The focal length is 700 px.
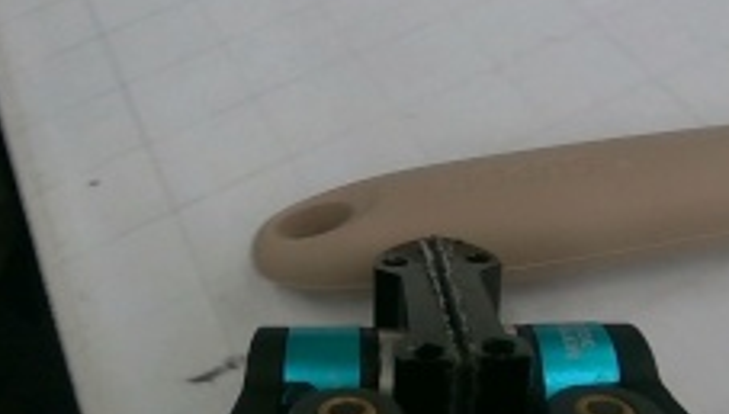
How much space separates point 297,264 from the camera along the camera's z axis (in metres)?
0.104

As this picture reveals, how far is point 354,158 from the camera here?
0.453 ft

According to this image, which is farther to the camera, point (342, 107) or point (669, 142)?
point (342, 107)

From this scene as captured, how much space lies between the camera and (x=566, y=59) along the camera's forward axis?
5.78 inches

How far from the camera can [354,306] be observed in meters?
0.103

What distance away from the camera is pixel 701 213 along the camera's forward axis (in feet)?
0.350

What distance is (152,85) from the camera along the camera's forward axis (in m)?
0.157

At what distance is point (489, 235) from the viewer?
0.329ft

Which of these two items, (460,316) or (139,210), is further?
(139,210)

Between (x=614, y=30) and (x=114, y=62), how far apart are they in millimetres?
111

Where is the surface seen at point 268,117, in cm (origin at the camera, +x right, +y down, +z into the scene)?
(-2.0, -1.8, 14.7)

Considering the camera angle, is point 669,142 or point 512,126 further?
point 512,126

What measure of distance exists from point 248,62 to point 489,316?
9.8 cm

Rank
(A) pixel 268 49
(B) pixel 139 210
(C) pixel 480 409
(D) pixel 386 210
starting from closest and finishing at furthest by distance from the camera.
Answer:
(C) pixel 480 409, (D) pixel 386 210, (B) pixel 139 210, (A) pixel 268 49

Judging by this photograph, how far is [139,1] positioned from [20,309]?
10.1 cm

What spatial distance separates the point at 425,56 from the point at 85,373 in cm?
9.3

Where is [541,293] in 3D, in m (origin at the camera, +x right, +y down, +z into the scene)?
(0.026, 0.013, 0.102)

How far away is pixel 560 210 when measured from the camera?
100 millimetres

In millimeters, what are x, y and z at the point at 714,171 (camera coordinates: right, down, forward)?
(51, -5, 103)

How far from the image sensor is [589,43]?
14.9cm

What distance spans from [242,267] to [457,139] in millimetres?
48

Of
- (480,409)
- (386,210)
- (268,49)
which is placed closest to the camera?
(480,409)

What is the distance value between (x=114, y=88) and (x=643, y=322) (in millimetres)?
120
